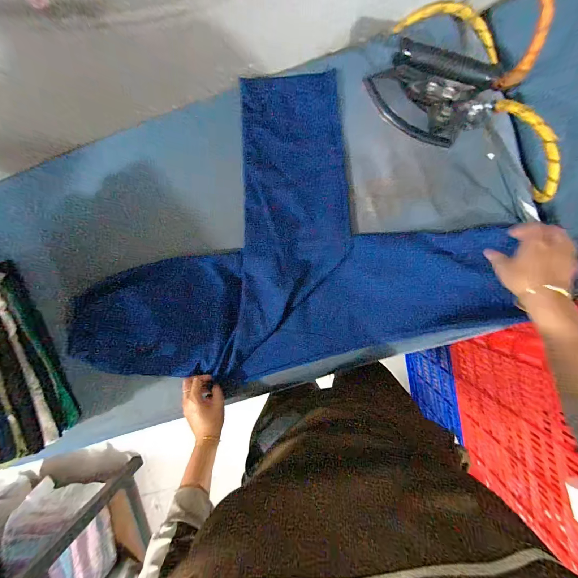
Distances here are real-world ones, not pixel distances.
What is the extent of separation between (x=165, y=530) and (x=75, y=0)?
0.679m

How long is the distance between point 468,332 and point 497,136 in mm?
392

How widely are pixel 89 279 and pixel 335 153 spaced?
1.973ft

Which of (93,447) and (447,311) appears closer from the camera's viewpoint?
(447,311)

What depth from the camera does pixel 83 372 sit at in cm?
56.7

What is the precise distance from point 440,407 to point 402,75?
3.437ft

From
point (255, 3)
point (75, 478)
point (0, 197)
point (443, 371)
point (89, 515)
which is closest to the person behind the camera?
point (255, 3)

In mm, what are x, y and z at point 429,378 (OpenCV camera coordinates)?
(560, 356, 1092)

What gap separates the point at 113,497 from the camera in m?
1.302

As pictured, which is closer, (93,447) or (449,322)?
(449,322)

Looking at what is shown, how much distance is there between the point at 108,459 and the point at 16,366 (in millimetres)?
1286

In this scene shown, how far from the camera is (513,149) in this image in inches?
21.08

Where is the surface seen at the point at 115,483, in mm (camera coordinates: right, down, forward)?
(-828, 928, 1310)

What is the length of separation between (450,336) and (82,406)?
0.744 meters

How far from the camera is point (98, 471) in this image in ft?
4.640

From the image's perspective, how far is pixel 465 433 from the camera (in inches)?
33.89

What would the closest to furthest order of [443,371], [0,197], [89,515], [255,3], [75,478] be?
1. [255,3]
2. [0,197]
3. [443,371]
4. [89,515]
5. [75,478]

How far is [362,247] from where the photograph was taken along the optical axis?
1.750ft

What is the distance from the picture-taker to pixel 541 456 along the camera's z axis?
565 mm

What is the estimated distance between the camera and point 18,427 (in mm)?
473

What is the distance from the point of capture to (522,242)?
0.391 metres

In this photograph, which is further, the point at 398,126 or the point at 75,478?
the point at 75,478

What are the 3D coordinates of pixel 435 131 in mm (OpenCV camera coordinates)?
(267, -288, 502)
